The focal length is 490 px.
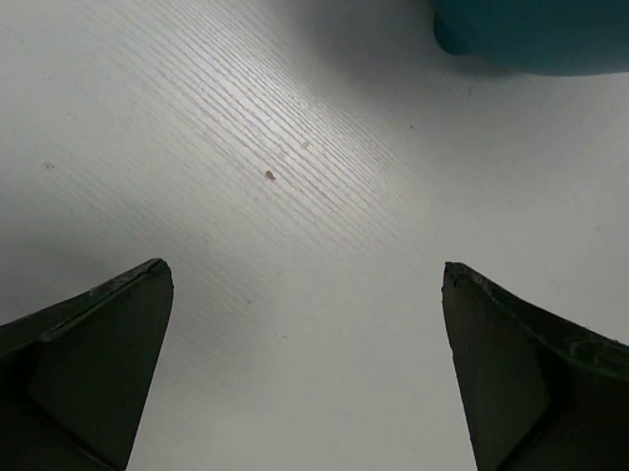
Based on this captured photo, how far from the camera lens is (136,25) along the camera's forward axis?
0.258 m

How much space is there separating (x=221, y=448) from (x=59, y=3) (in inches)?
10.76

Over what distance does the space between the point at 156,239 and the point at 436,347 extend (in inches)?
8.29

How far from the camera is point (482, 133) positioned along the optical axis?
0.339m

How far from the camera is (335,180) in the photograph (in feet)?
1.015

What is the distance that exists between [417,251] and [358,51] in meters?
0.138

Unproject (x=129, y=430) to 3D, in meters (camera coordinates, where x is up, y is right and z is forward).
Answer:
(-0.048, -0.046, 0.122)

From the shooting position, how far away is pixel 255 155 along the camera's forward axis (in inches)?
11.44

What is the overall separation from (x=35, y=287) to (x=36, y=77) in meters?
0.111

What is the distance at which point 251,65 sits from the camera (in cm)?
28.1

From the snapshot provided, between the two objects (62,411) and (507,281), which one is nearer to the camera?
(62,411)

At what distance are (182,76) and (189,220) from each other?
81 mm

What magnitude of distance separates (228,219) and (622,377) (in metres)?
0.249

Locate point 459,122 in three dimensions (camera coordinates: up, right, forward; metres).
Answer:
(0.078, 0.100, 0.332)

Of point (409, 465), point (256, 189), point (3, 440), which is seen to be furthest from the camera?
point (409, 465)

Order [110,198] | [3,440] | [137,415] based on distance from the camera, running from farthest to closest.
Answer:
1. [110,198]
2. [137,415]
3. [3,440]

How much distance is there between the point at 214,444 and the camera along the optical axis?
1.028 ft

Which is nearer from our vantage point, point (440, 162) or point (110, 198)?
point (110, 198)

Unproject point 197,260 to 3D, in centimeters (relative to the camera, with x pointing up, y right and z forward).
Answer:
(-1.4, -6.9, 29.0)

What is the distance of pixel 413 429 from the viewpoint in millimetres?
362

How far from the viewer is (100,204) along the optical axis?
0.879 feet

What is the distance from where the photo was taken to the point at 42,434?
8.5 centimetres
